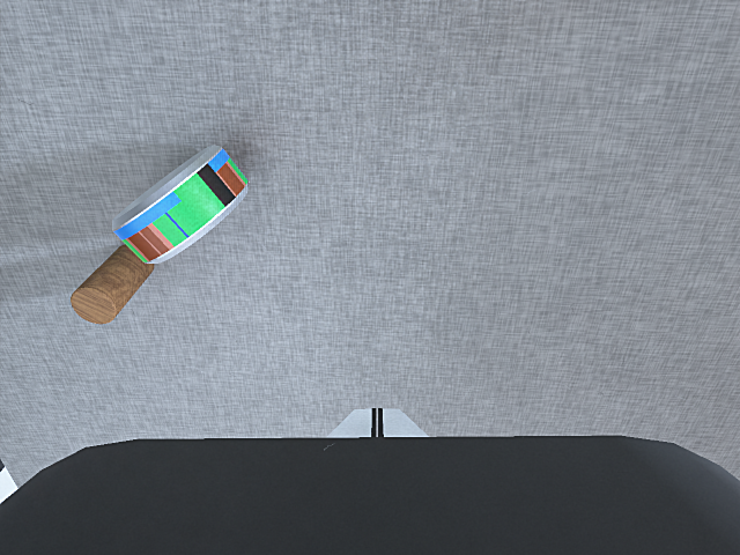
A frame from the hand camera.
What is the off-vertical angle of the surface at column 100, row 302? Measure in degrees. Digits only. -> 89
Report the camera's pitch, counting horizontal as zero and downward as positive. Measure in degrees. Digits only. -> 58
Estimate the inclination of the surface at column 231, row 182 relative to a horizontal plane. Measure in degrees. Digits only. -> 80
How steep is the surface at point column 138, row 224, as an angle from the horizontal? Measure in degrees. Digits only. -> 7
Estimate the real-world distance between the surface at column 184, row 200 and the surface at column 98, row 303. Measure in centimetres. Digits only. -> 11.6
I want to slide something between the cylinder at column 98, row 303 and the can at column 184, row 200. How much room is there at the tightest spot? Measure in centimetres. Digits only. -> 3.7
